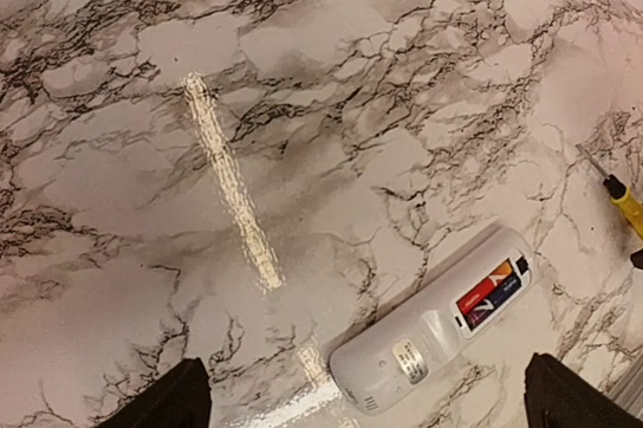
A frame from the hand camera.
Operator: After mirroring the image horizontally, which of the two has the smaller x coordinate, the slim white rectangular remote control at x=381, y=365 or the screwdriver at x=622, y=198?
Robot: the screwdriver
Operator: With focus locked on the slim white rectangular remote control at x=381, y=365, does the screwdriver at x=622, y=198 sit behind the focus or in front of the focus?
Robot: behind the focus
Operator: If someone wants to set a spoon beside the screwdriver at x=622, y=198 on the same side as the gripper, which side, left or right, in the camera's view should they use?
Robot: left
Operator: Sorting items by how far they are from the camera, closest first, does the slim white rectangular remote control at x=381, y=365 come after the screwdriver at x=622, y=198?
Robot: no
